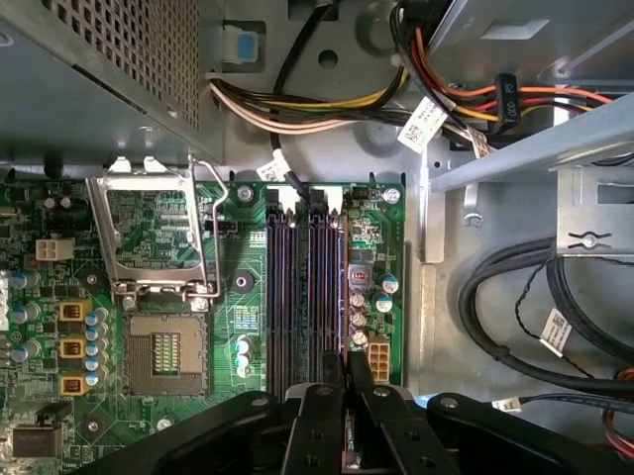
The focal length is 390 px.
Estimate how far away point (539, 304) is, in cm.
20.7
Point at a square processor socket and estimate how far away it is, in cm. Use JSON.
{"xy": [165, 343], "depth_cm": 19.3}
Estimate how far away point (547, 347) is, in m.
0.21
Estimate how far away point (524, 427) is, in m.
0.09
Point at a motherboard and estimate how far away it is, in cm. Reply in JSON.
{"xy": [102, 370], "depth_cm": 19.3}
